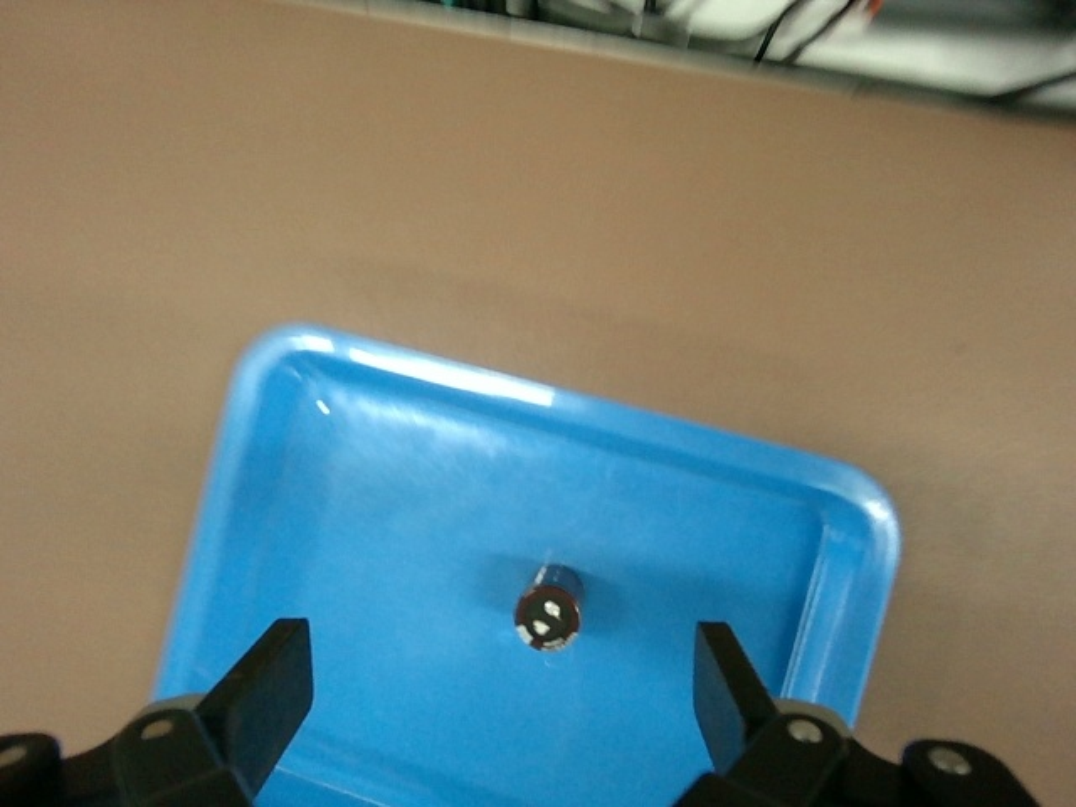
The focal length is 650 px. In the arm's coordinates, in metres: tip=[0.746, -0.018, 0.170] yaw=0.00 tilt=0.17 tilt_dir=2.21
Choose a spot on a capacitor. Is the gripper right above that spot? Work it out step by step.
Capacitor: at (548, 607)
Going straight down, the gripper lands at: (559, 549)
Gap right in the picture ≈ 0.000 m
Gap up in the picture ≈ -0.017 m
Picture right, in the arm's axes = (cos(yaw), sin(yaw)) = (cos(0.00), sin(0.00)) = (1.000, 0.000)
Picture up, in the arm's axes = (-sin(yaw), cos(yaw)) = (0.000, 1.000)
Move = gap right × picture right + gap up × picture up = 0.000 × (1.000, 0.000) + (-0.017) × (0.000, 1.000) = (0.000, -0.017) m
Target = tip + move = (0.746, -0.018) + (0.000, -0.017) = (0.746, -0.035) m
Distance to move = √(0.000² + (-0.017)²) = 0.017 m
Lined up (within 0.02 m)? 0.017 < 0.02, so yes
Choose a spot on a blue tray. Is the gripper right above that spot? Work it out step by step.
Blue tray: at (253, 488)
Going straight down, the gripper lands at: (559, 549)
Gap right in the picture ≈ -0.159 m
Gap up in the picture ≈ 0.034 m
Picture right, in the arm's axes = (cos(yaw), sin(yaw)) = (cos(0.00), sin(0.00)) = (1.000, 0.000)
Picture up, in the arm's axes = (-sin(yaw), cos(yaw)) = (0.000, 1.000)
Move = gap right × picture right + gap up × picture up = -0.159 × (1.000, 0.000) + 0.034 × (0.000, 1.000) = (-0.159, 0.034) m
Target = tip + move = (0.746, -0.018) + (-0.159, 0.034) = (0.587, 0.016) m
Distance to move = √((-0.159)² + 0.034²) = 0.163 m
Lined up (within 0.02 m)? 0.163 ≥ 0.02, so no
